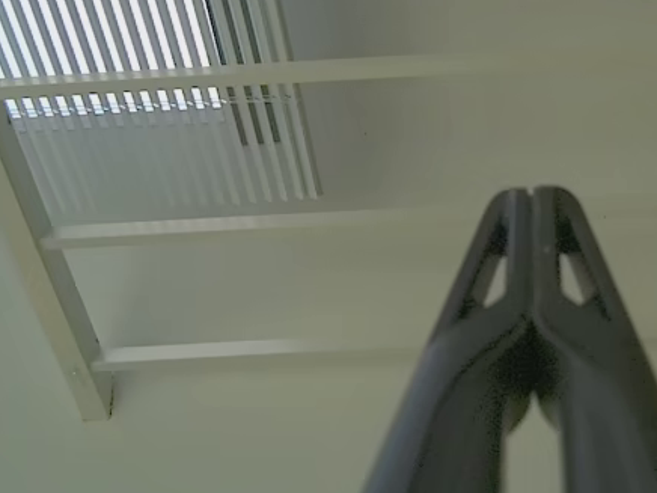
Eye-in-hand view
Operator: Depth-wise, the spot at pixel x=541, y=45 or the spot at pixel x=271, y=159: which comes first? Reply in plain English.
Robot: Looks like the spot at pixel x=541, y=45.
Operator: What is the depth value of the spot at pixel x=262, y=287? Reply in plain English.
Robot: I'd say 108.6 centimeters.
Operator: please estimate depth for the spot at pixel x=320, y=148
Reply in plain English.
Robot: Its depth is about 108.8 centimeters.
Operator: Depth of the spot at pixel x=41, y=50 from the viewer? Reply in plain English.
Robot: It's roughly 99.5 centimeters from the lens.
Operator: please estimate depth for the spot at pixel x=238, y=309
Reply in plain English.
Robot: I'd say 108.9 centimeters.
Operator: What's the distance to the spot at pixel x=314, y=101 from the camera position? Reply in plain English.
Robot: 105.1 centimeters, roughly.
Operator: how far apart the spot at pixel x=271, y=159 and the spot at pixel x=238, y=309
Reply in plain English.
Robot: roughly 21.6 centimeters
